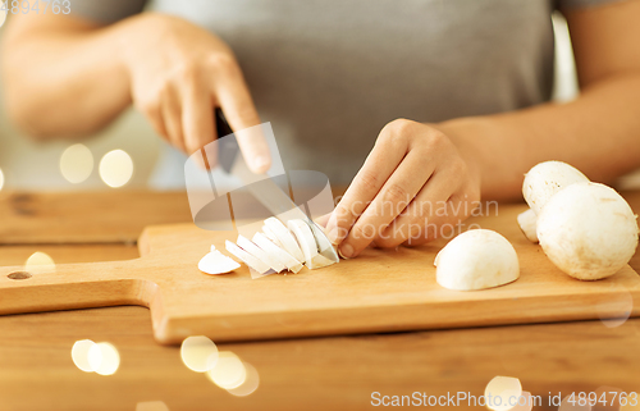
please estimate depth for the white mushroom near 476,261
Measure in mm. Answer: Close to 460 mm.
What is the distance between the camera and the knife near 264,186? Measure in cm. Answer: The depth is 54.4 cm.
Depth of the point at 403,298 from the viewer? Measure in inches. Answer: 18.0 in, roughly.
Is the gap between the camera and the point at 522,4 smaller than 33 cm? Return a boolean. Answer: False
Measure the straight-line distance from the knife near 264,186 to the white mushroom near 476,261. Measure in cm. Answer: Around 15.8 cm, point to point.
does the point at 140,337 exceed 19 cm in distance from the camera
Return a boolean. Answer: True
